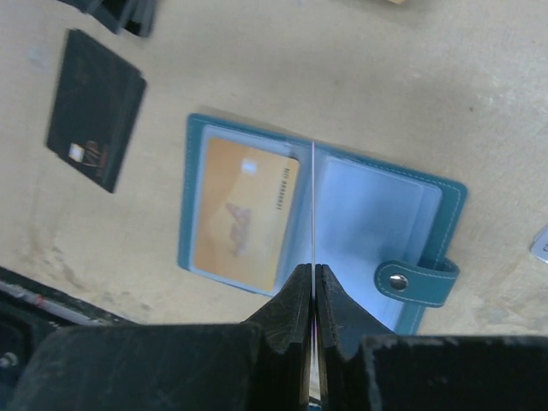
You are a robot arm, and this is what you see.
Does the orange-gold card near column 250, row 175 stretch wider than 10cm? Answer in JSON.
=> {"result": false}
Say how far the orange-gold card near column 250, row 175 is from the black card near column 102, row 85. Report lengths in cm. Answer in JSON.
=> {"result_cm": 11.9}
how far away is the teal card holder from the camera in this shot
Report lengths in cm. Answer in JSON.
=> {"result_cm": 19.2}
What is the depth value of the orange-gold card near column 250, row 175? Report lengths in cm. Answer in JSON.
=> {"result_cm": 21.0}
